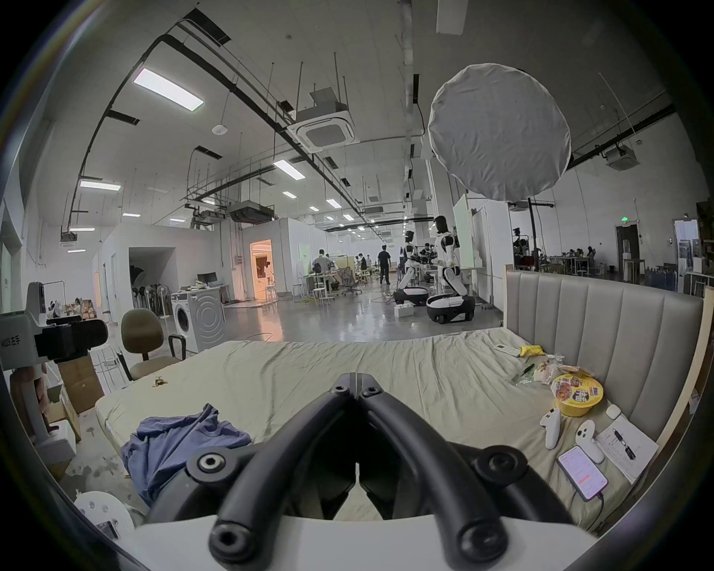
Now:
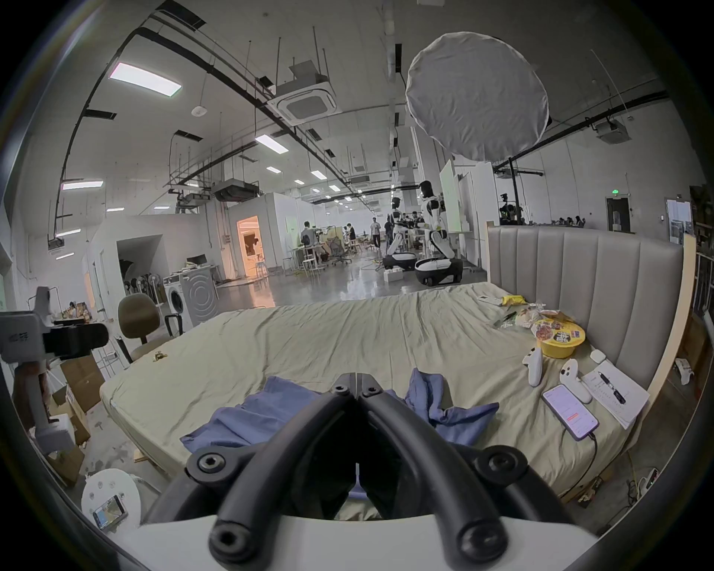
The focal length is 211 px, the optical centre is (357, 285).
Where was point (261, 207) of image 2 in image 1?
[275, 231]
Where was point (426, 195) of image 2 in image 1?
[441, 231]
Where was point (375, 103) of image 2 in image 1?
[391, 134]
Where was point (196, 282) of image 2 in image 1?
[204, 302]
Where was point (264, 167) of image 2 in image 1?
[280, 192]
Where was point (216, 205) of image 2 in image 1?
[231, 224]
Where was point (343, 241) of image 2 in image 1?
[354, 271]
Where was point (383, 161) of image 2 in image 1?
[397, 192]
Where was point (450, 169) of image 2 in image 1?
[464, 203]
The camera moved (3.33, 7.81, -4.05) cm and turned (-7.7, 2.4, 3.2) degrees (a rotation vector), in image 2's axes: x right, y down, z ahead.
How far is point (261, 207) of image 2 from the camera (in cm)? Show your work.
Match in image 1: (275, 231)
Lens distortion: too large to triangulate
Depth by eye ~ 701.3 cm
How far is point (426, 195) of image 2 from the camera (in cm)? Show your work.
Match in image 1: (441, 231)
Lens distortion: too large to triangulate
Depth by eye ~ 283.4 cm
